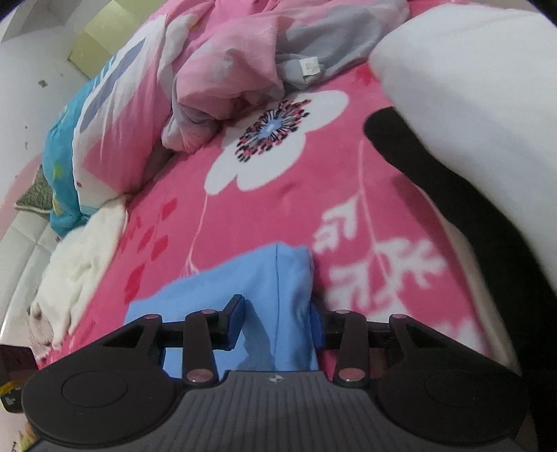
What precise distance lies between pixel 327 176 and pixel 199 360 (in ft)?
0.617

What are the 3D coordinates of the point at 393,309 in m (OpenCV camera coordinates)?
(0.059, 0.037, 0.118)

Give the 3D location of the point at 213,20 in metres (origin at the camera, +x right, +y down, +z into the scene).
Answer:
(-0.146, -0.500, 0.428)

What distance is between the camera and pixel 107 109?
0.423m

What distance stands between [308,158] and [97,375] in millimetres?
245

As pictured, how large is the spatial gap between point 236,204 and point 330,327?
218mm

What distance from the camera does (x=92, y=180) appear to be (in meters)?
0.512

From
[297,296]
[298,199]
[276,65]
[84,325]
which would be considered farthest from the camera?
[84,325]

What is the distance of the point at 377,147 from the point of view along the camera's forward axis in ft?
0.436

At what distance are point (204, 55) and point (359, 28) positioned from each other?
0.249 metres

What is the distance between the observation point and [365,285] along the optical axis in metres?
0.137

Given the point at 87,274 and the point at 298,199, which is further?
the point at 87,274

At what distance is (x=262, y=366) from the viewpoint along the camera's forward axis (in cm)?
11.2

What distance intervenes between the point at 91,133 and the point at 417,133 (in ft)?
2.013

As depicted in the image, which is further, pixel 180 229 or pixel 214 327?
pixel 180 229

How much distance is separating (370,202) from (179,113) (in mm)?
388

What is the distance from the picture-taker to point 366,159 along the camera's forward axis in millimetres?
200

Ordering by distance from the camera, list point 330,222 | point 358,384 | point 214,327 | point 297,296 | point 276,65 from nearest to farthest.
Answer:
point 358,384, point 214,327, point 297,296, point 330,222, point 276,65

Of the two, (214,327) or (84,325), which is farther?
(84,325)

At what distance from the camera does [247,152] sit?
35.2 centimetres

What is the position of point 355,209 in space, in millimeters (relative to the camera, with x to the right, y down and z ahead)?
(54, -19, 174)

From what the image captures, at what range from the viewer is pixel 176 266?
0.963 feet

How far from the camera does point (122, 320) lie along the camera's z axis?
11.95 inches
